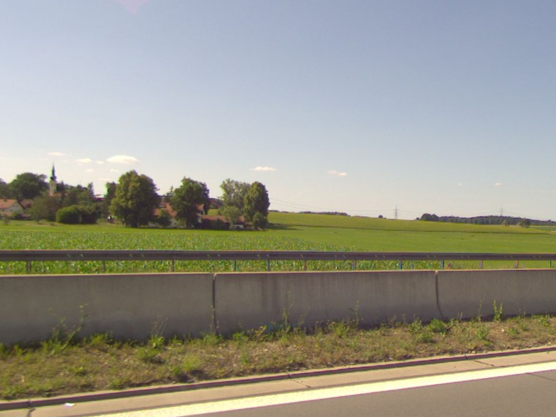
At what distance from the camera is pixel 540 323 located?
8.95 meters

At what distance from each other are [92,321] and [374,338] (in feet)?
11.0

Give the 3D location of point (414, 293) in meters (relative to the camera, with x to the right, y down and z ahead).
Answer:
(2.08, 1.24, 9.14)

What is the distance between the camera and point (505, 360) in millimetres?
7021

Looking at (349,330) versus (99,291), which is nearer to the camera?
(99,291)

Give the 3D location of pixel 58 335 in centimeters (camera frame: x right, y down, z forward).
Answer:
(-234, 133, 703)

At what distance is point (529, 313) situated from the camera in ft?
31.0

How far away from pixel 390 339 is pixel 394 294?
3.97 ft

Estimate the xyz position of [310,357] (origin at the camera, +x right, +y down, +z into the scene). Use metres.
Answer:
(0.39, 1.65, 7.08)

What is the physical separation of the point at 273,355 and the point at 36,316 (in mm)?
2623

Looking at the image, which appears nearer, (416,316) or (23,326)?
(23,326)

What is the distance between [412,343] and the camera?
7665mm

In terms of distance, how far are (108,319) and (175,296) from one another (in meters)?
0.82

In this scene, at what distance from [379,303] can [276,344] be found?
2.15 meters

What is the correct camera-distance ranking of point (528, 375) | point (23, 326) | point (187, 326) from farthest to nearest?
point (187, 326) > point (23, 326) > point (528, 375)

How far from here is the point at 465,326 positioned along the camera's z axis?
850 centimetres

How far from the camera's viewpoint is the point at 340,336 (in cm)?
772

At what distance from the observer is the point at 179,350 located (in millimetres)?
6858

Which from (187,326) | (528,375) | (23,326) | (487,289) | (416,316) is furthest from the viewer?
(487,289)

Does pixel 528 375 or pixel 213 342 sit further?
pixel 213 342

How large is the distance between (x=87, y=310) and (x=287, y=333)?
2.32 m

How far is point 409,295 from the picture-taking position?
358 inches

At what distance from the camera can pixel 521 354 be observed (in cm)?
745
